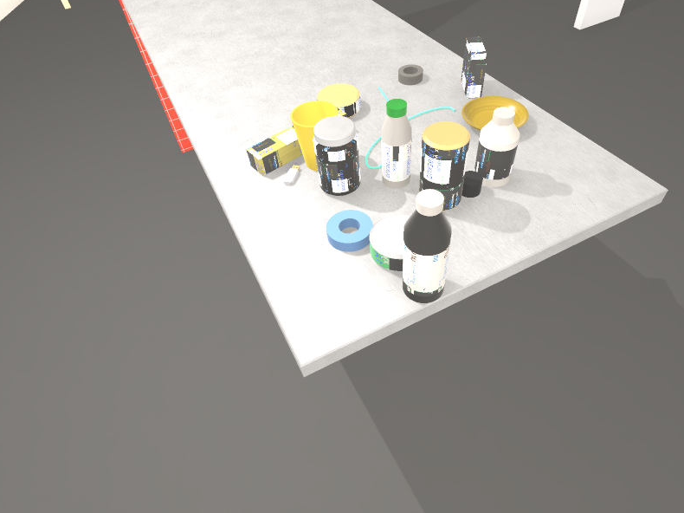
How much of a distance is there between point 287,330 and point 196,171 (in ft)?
4.616

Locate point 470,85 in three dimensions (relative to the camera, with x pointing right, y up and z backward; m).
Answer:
(0.250, 0.332, -0.898)

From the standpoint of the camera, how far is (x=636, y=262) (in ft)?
4.478

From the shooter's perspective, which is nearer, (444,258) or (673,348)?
(444,258)

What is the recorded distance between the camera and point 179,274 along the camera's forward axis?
58.43 inches

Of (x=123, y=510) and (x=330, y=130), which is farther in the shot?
(x=123, y=510)

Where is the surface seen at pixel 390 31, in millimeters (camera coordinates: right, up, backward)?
(121, 557, -1146)

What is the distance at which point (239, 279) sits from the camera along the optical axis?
1449 mm

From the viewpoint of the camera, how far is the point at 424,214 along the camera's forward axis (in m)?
0.507

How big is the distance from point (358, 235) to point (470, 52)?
0.454m

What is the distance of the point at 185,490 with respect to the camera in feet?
3.454

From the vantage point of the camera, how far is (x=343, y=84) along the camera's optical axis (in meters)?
0.927

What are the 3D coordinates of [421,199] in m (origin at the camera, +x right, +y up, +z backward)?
(0.087, 0.062, -0.506)

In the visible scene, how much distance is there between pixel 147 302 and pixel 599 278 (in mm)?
1345

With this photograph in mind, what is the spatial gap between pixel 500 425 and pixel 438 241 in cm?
74.8

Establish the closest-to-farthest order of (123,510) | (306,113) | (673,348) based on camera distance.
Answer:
(306,113)
(123,510)
(673,348)

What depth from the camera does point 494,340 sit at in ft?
4.055

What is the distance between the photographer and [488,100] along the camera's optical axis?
87.8 centimetres

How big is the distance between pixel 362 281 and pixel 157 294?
100.3 cm

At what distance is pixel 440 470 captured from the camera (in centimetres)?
103.5

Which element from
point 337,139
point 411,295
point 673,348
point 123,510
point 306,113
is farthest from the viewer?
point 673,348

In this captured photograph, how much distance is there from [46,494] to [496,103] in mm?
1304

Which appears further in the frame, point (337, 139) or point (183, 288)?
point (183, 288)
